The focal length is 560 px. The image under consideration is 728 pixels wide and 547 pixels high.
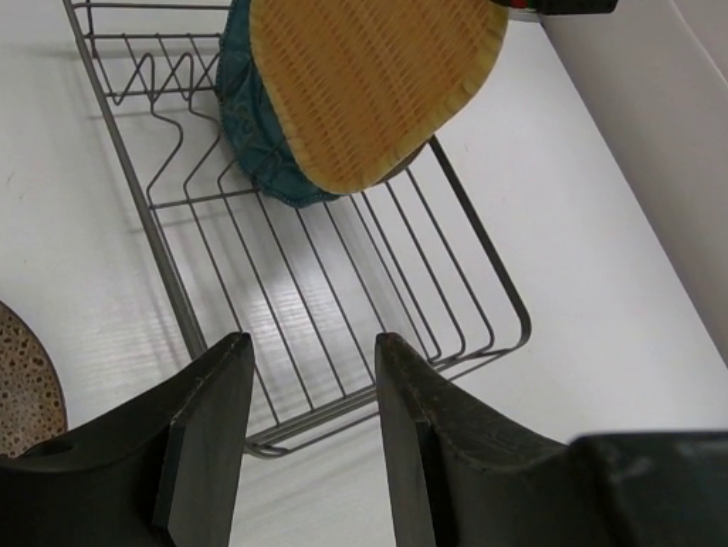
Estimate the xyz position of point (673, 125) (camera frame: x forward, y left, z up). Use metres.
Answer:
(0.782, -0.423, 0.202)

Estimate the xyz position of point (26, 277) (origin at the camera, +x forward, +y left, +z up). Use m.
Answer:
(0.376, 0.238, -0.003)

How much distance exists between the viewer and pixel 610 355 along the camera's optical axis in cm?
63.3

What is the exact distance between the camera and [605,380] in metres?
0.612

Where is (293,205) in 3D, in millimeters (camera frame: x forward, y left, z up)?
(472, 61, 58)

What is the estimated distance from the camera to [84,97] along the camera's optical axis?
0.456 meters

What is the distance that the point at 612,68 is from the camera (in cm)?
83.9

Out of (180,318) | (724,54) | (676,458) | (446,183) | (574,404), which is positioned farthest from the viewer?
(724,54)

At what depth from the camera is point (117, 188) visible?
1.432 feet

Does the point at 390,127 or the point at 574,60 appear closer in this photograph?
the point at 390,127

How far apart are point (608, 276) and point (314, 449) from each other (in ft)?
1.463

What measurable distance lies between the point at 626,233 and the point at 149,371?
0.623m

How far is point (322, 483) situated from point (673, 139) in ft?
2.224

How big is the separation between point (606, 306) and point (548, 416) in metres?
0.184

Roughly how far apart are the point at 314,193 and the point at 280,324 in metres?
0.110

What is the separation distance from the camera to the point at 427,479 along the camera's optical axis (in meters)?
0.069

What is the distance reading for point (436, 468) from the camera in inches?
2.65

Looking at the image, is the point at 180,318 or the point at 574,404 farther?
the point at 574,404

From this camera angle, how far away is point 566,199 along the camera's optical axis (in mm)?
714

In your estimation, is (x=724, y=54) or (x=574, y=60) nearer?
(x=724, y=54)

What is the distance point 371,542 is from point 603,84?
74.2cm

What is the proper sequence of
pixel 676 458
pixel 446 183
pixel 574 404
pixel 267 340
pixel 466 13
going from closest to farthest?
pixel 676 458, pixel 466 13, pixel 267 340, pixel 574 404, pixel 446 183

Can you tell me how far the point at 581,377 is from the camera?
59.6 centimetres
